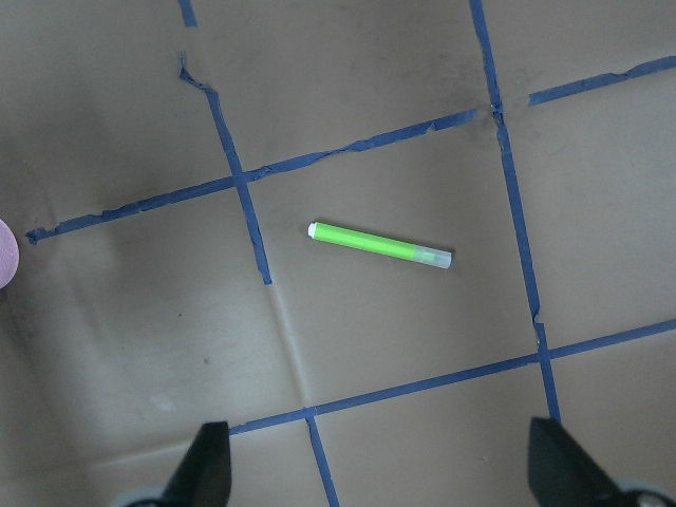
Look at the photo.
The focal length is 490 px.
Where's the green pen relative to the claw, left or right? Answer: Right
What's the end-effector-frame vertical offset between the gripper's line and the green pen? Answer: 41 millimeters up
Compute the distance along the gripper's forward axis from the finger tips to the green pen. Answer: About 290 millimeters
